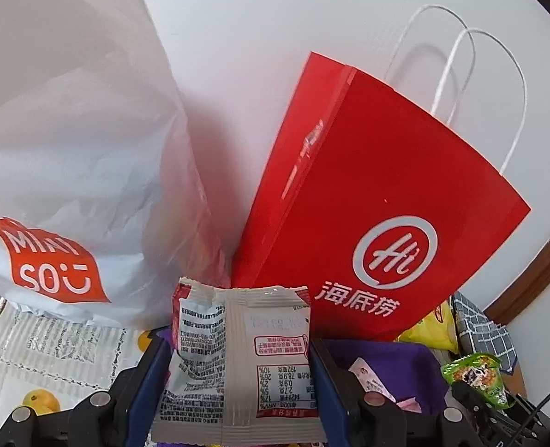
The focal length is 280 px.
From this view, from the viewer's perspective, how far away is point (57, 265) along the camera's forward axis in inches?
6.19

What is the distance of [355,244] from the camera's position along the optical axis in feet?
0.738

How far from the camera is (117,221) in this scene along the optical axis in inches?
5.33

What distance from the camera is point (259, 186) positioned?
1.002ft

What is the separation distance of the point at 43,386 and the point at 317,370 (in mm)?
240

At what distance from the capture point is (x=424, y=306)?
281 millimetres

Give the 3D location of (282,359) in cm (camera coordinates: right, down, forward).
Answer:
(0.4, 5.1, 9.8)

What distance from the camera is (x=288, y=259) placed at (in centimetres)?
23.1

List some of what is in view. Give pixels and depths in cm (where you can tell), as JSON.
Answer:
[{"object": "white plastic shopping bag", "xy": [48, 144], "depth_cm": 9.1}, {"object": "lace tablecloth", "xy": [10, 357]}]

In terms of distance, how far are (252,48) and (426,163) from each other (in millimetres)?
170

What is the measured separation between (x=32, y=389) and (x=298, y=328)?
0.793 feet

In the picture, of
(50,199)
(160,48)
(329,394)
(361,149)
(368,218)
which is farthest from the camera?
(368,218)

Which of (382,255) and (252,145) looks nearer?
(382,255)

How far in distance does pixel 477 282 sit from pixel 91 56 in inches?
26.61

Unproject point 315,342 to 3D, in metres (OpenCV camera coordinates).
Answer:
(0.017, 0.047, 0.105)

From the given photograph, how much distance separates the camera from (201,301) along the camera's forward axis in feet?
0.370

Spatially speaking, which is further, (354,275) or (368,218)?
(354,275)

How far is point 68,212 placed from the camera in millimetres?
117
